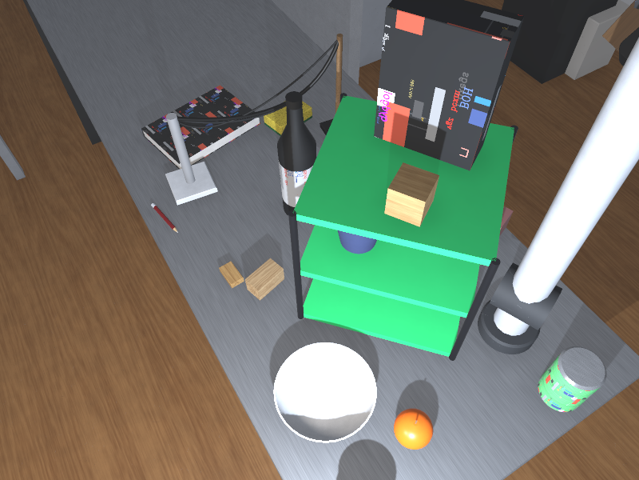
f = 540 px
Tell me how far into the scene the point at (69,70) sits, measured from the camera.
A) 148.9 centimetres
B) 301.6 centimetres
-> A
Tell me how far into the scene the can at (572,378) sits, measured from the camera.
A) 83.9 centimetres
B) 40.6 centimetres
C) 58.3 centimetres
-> A
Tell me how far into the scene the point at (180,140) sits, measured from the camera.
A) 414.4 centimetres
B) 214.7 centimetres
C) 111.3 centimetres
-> C
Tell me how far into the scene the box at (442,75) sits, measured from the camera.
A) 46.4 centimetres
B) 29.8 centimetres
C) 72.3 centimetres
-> C
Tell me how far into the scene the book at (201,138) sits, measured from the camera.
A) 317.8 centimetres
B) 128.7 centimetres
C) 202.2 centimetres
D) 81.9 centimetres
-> B
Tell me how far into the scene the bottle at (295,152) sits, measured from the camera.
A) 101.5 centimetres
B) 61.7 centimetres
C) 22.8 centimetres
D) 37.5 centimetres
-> A
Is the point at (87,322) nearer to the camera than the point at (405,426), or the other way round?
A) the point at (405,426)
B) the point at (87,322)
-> A
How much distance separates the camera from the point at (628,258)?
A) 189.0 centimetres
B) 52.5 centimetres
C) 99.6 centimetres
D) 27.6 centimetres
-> A
